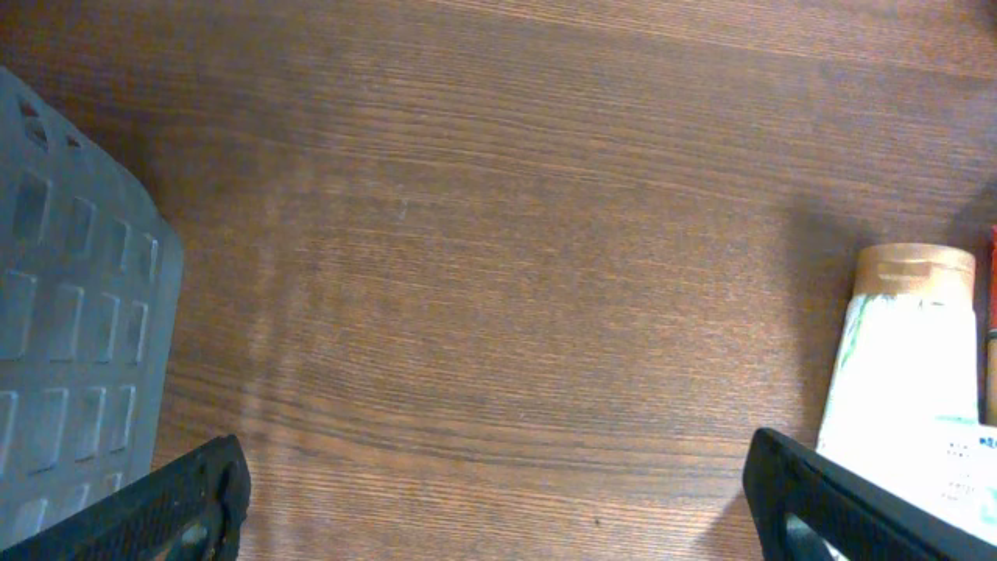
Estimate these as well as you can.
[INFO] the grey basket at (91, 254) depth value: 20.0 centimeters
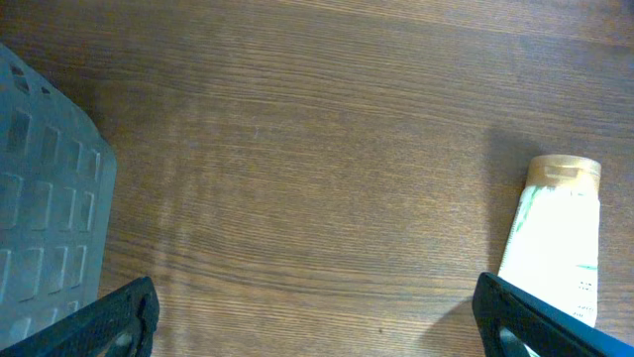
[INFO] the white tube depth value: 25.2 centimeters
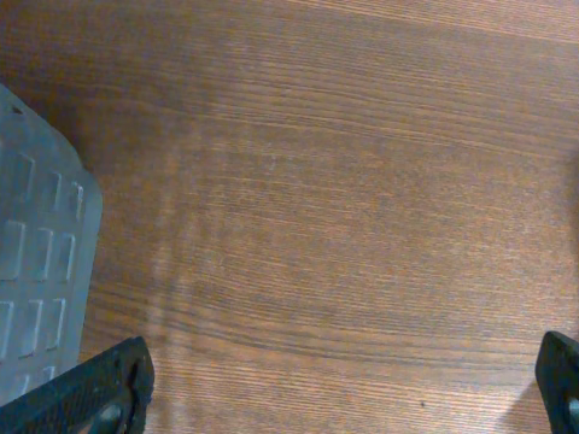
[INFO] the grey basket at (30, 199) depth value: 20.0 centimeters
